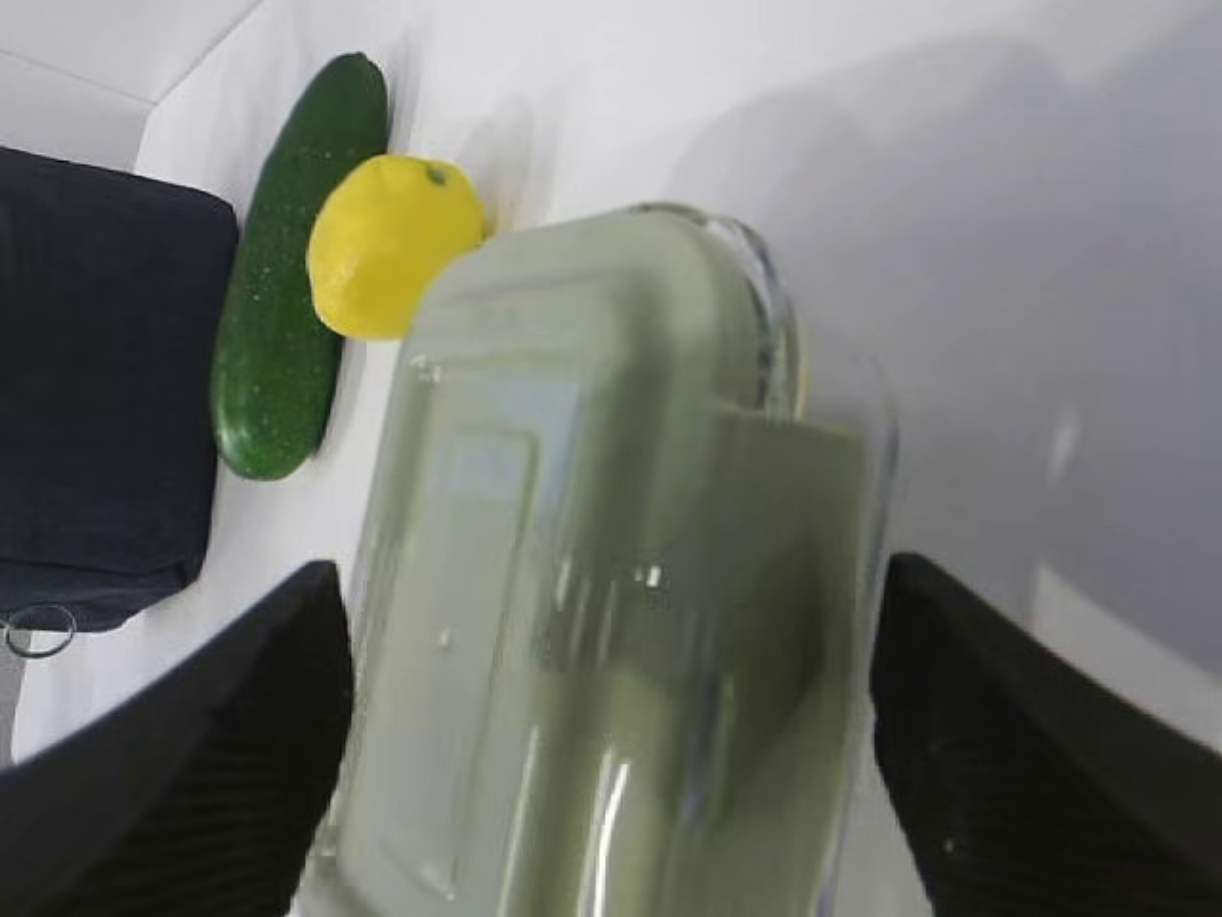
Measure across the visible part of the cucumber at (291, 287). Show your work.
True span ~ 16.6 cm
Edges: (251, 478), (340, 58)
Span in the image = sqrt((340 - 251)**2 + (478 - 58)**2) = 429 px
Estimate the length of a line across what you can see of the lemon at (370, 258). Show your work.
True span ~ 6.2 cm
Edges: (320, 320), (450, 164)
Span in the image = sqrt((450 - 320)**2 + (320 - 164)**2) = 203 px
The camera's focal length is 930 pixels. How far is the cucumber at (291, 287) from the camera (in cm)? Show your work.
Distance from the camera = focal length * true span / span in the image = 930 * 16.6 / 429 = 36.0 cm
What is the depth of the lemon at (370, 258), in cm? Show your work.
Distance from the camera = focal length * true span / span in the image = 930 * 6.2 / 203 = 28.4 cm
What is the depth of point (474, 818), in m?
0.132
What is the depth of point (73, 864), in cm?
6.2
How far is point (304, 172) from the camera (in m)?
0.353
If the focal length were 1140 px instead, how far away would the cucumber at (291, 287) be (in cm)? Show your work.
Distance from the camera = focal length * true span / span in the image = 1140 * 16.6 / 429 = 44.1 cm
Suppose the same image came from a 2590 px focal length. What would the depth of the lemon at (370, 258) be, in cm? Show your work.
Distance from the camera = focal length * true span / span in the image = 2590 * 6.2 / 203 = 79.1 cm
